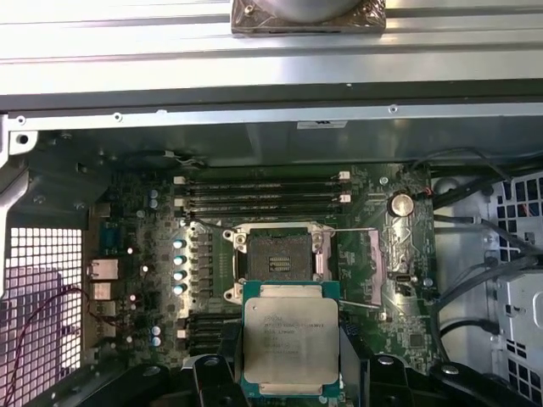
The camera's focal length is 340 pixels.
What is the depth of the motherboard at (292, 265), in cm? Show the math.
Actual span ≈ 30.0 cm
Endpoints: (93, 263), (435, 268)
Span in pixels = √((435 − 93)² + (268 − 263)²) = 342 px
Depth = focal length × actual span ÷ span in pixels = 340 × 30.0 ÷ 342 = 29.8 cm
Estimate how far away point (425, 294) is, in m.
0.304
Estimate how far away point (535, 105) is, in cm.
16.5
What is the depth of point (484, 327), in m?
0.305
